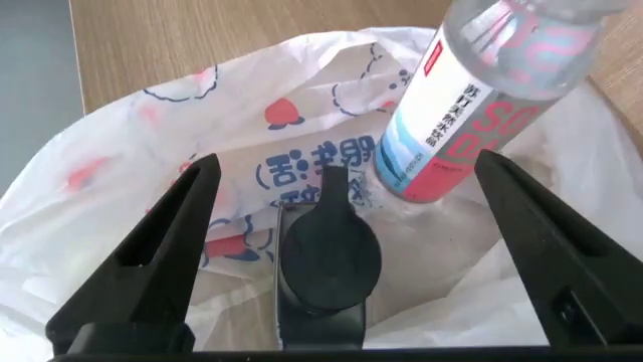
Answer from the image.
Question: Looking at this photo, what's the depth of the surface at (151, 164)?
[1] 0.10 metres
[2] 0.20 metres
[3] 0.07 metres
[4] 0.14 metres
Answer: [2]

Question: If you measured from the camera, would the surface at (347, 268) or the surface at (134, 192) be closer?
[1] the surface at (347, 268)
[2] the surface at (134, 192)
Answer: [1]

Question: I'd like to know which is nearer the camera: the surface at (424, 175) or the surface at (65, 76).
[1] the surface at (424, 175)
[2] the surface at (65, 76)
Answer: [1]

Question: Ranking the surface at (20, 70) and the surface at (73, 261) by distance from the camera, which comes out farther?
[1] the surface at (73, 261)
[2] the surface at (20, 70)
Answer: [2]

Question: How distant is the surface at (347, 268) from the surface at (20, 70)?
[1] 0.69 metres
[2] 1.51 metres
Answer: [2]

